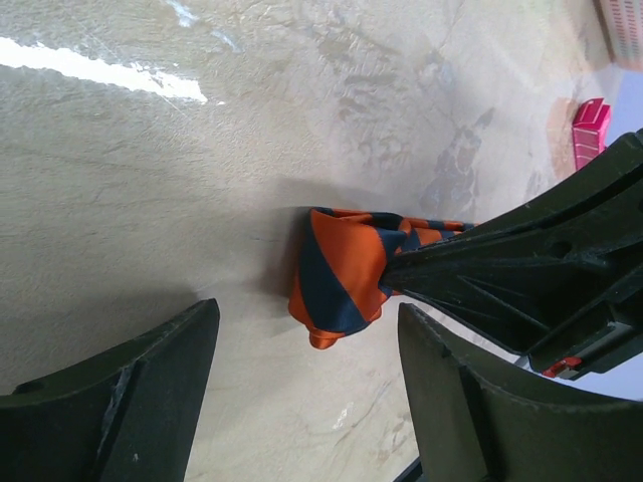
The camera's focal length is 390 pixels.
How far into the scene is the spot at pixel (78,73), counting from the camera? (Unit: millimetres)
around 106 millimetres
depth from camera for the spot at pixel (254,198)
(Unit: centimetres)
around 16.1 centimetres
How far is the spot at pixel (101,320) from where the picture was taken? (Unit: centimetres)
around 12.8 centimetres
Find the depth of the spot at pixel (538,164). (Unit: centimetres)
around 43.2 centimetres
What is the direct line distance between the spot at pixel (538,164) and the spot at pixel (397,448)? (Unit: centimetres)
around 33.2 centimetres
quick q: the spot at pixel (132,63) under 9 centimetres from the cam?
no
